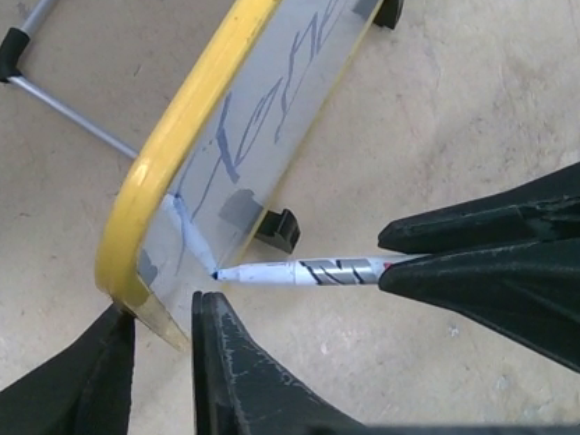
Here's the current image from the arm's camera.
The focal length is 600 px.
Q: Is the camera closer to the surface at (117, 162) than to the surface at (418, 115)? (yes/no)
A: yes
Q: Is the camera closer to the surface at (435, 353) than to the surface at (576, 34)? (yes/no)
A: yes
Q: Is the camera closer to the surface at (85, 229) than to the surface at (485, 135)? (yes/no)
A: yes
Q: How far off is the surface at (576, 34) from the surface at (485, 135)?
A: 0.108 m
